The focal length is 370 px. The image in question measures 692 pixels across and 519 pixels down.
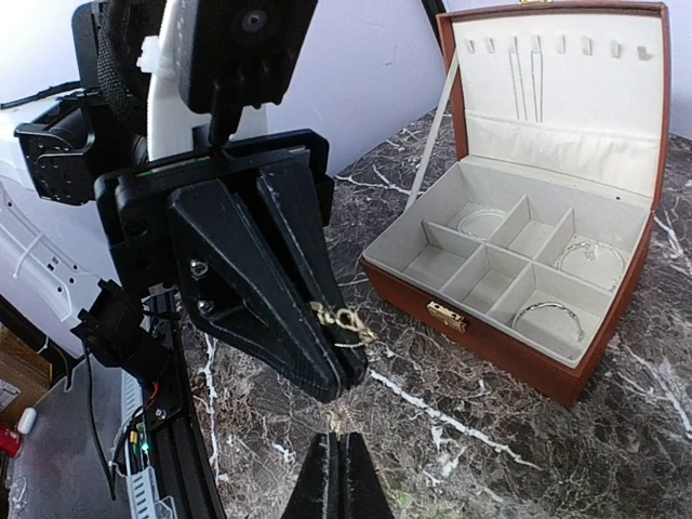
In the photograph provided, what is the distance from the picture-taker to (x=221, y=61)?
0.089m

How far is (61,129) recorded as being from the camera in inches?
6.97

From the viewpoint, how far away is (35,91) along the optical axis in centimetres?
39.9

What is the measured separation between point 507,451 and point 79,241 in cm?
66.5

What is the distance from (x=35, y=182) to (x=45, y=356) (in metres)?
0.558

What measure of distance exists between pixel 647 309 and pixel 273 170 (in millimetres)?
320

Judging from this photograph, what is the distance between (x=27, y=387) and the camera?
1.780ft

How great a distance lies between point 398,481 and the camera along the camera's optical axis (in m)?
0.249

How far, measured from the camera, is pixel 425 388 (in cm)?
29.8

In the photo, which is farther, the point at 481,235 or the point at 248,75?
the point at 481,235

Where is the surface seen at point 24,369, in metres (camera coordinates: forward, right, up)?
(0.538, -0.624, -0.218)

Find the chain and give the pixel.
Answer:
(333, 423)

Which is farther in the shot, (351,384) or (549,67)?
(549,67)

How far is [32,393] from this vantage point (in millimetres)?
552

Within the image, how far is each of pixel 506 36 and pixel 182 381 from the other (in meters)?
0.536

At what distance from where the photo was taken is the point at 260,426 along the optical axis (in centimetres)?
34.1

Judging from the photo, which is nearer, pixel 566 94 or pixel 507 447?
pixel 507 447

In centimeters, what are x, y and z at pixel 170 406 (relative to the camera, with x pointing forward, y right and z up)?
(40.0, -20.3, -17.8)

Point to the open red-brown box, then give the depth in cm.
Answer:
(509, 341), 23.4 cm
